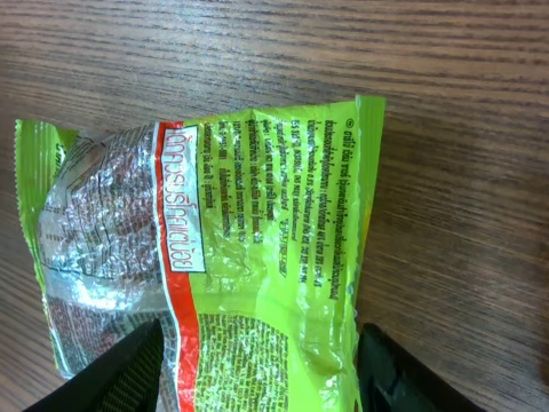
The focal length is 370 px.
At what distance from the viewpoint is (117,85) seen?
0.159 m

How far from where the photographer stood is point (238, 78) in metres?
0.136

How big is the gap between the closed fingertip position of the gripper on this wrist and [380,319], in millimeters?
56

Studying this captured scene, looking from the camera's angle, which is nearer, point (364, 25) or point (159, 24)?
point (364, 25)

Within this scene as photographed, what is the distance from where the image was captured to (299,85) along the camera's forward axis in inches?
5.01

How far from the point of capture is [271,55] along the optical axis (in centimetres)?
12.9

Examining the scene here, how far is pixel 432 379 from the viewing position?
0.217 feet

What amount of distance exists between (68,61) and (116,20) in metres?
0.036

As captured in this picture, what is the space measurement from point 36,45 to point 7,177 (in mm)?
79

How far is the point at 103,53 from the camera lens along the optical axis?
0.523 feet

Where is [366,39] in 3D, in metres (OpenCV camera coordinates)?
(0.029, -0.052, 0.116)

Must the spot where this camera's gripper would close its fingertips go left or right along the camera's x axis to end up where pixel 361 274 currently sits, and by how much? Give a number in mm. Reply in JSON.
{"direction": "right", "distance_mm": 35}

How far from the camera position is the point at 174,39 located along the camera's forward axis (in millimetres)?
143

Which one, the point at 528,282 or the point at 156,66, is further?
the point at 156,66

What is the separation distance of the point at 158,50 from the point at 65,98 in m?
0.061

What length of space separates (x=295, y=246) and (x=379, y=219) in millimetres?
41

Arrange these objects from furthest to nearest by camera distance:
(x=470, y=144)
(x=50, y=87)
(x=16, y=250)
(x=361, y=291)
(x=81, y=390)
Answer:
(x=16, y=250)
(x=50, y=87)
(x=361, y=291)
(x=470, y=144)
(x=81, y=390)

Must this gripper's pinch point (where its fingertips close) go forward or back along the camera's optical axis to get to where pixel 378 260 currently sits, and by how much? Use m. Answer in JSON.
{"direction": "forward", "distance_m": 0.033}

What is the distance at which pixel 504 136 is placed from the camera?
10.7 centimetres

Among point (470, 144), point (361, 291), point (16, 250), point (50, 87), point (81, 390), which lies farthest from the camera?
point (16, 250)

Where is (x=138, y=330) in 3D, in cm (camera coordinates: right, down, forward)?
(-3.1, 2.9, 8.4)

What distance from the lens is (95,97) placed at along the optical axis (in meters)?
0.166

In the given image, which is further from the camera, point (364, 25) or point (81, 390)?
point (364, 25)

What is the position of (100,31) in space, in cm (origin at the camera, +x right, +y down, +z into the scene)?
(-7.6, -7.6, 15.8)

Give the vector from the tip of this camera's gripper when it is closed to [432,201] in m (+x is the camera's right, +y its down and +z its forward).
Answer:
(0.053, -0.036, 0.023)

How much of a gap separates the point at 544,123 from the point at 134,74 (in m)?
0.146
